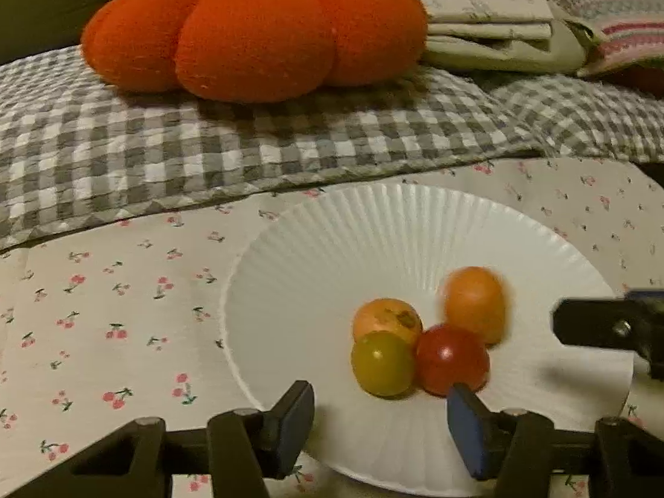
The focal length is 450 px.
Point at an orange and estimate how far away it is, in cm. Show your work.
Location: (475, 295)
Endpoints: (443, 306), (507, 306)
Size in pixels = 507 − 443 = 64 px
True size ≈ 3.4 cm
Depth = focal length × true size ÷ size in pixels = 450 × 3.4 ÷ 64 = 23.9 cm
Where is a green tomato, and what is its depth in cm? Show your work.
Location: (381, 358)
Endpoints: (383, 331), (383, 396)
Size in pixels = 396 − 331 = 65 px
True size ≈ 3.0 cm
Depth = focal length × true size ÷ size in pixels = 450 × 3.0 ÷ 65 = 20.8 cm
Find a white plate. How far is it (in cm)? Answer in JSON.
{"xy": [344, 249], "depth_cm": 27.3}
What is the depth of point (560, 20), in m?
0.520
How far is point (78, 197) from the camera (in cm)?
28.2
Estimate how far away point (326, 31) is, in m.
0.319
